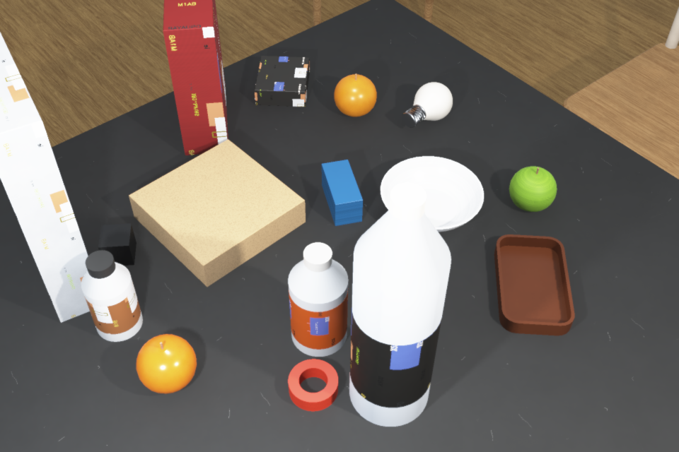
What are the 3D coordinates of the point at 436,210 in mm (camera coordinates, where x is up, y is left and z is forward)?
(21, -129, 1090)

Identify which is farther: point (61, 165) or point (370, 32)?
point (370, 32)

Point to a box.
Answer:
(196, 73)

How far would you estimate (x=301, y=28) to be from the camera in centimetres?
288.6

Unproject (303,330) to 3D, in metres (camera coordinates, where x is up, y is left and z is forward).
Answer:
(-0.116, 0.040, 0.905)

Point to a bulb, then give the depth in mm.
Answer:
(428, 104), 1179 mm

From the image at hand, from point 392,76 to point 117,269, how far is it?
590mm

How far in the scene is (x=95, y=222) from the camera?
1075mm

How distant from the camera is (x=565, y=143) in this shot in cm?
119.0

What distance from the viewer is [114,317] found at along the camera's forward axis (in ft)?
3.002

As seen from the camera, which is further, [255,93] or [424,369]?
[255,93]

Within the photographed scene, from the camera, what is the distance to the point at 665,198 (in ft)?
3.654

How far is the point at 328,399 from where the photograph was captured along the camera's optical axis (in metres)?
0.882

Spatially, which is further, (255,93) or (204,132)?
(255,93)

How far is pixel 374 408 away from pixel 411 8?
2351 millimetres

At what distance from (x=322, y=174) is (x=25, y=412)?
47.2 cm

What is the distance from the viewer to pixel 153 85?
2662mm

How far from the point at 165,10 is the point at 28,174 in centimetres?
33.8

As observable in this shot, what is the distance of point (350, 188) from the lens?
3.489 feet
